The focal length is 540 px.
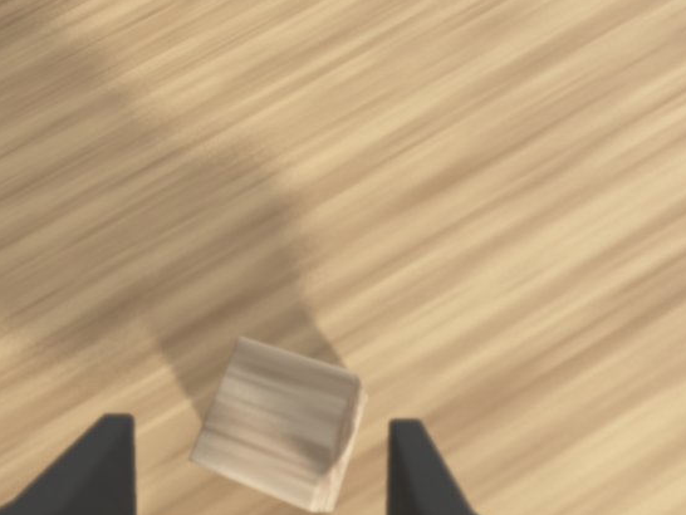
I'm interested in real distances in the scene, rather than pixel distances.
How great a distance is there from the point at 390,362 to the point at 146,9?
173 millimetres

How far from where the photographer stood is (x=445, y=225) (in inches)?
6.17

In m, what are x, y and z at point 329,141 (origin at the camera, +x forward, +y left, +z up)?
(0.174, 0.004, 0.037)

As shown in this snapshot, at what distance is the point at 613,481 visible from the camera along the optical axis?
0.12m

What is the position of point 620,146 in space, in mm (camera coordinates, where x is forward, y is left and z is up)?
(160, -79, 32)

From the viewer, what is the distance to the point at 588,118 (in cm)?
16.5

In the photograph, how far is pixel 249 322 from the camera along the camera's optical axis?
0.499ft

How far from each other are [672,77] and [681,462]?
11.0 centimetres

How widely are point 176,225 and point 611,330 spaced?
4.93 inches

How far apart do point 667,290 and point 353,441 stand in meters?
0.09

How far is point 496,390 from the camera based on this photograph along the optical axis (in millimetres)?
136

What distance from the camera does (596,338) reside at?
13.9 cm

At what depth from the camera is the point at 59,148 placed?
7.44 inches

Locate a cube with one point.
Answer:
(282, 425)

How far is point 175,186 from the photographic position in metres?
0.17
